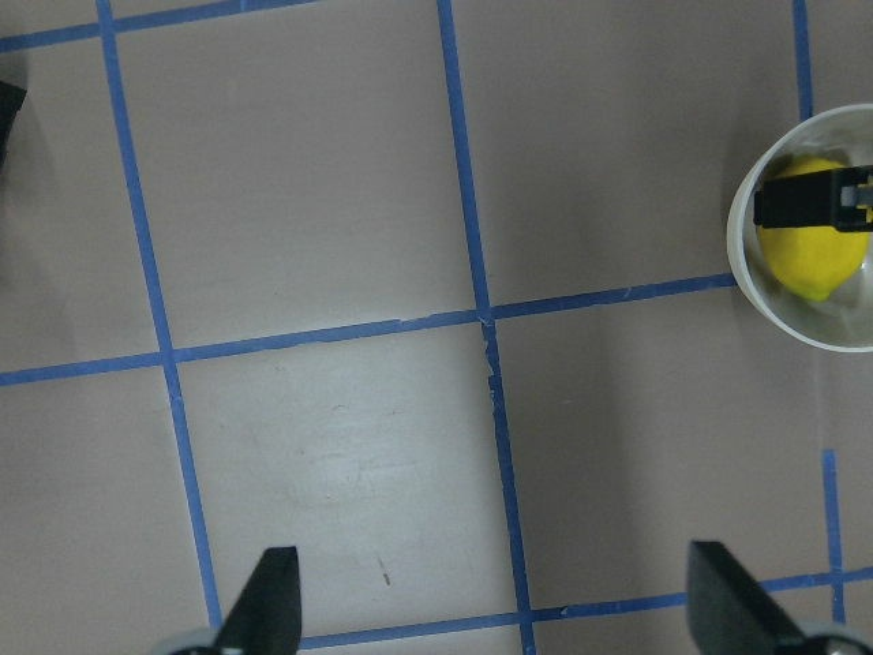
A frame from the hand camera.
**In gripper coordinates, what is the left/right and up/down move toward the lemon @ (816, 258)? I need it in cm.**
Right by 22.4 centimetres; up by 7.5 centimetres.

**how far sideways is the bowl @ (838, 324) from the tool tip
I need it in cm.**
Right by 25.9 centimetres.

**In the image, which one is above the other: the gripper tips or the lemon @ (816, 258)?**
The lemon @ (816, 258).

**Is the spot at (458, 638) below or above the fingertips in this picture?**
Below.

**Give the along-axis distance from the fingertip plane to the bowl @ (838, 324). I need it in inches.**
11.0 inches.

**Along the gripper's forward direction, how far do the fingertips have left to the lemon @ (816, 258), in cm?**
25.3 centimetres.

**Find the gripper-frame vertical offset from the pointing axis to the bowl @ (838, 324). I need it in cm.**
Up by 3.0 centimetres.

